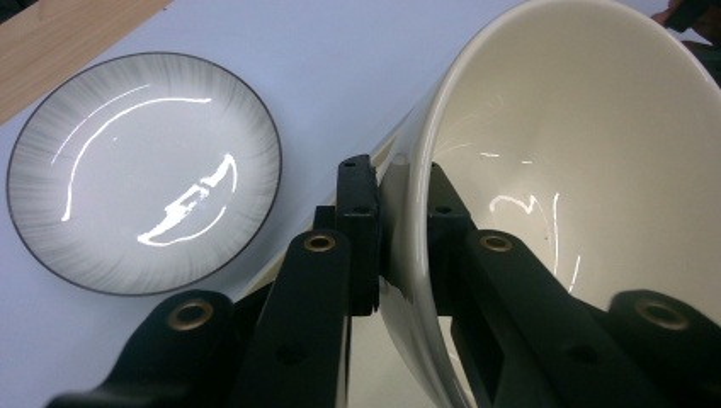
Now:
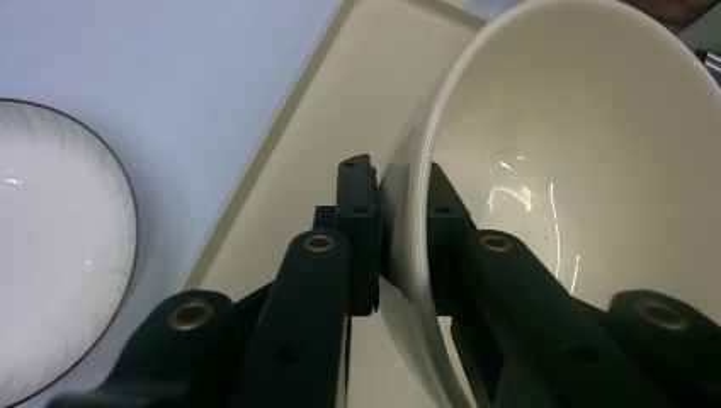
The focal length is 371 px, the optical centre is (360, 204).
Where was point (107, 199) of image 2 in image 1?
[251, 156]
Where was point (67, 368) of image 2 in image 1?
[194, 278]
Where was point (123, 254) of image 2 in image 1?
[253, 202]
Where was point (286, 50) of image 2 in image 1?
[416, 82]
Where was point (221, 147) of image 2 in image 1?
[347, 142]
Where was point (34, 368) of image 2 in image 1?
[163, 271]
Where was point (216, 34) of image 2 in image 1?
[364, 55]
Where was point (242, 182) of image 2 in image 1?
hidden
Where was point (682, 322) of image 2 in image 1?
on the gripper
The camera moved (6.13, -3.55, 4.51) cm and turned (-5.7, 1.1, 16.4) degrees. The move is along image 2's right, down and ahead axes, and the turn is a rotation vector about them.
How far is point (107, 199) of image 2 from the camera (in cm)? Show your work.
Same point in image 1: (251, 156)
Lens distortion: small
With the camera's turn undone = (251, 156) rotated by (5.7, -1.1, -16.4) degrees = (227, 153)
Shift in x = 227 − 107 = 120 px
Pixels from centre = 227 − 360 = -133 px
Depth = (focal length × move right − pixels from centre × move ahead) / shift = (371 × 6.13 − (-133) × 4.51) / 120 = (2274.23 − (-599.83)) / 120 = 2874.06 / 120 = 24.0 cm
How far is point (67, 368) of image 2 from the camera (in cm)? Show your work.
Same point in image 1: (194, 278)
Lens distortion: small
With the camera's turn undone = (194, 278) rotated by (5.7, -1.1, -16.4) degrees = (211, 285)
Shift in x = 211 − 67 = 144 px
Pixels from centre = 211 − 360 = -149 px
Depth = (focal length × move right − pixels from centre × move ahead) / shift = (371 × 6.13 − (-149) × 4.51) / 144 = (2274.23 − (-671.99)) / 144 = 2946.22 / 144 = 20.5 cm
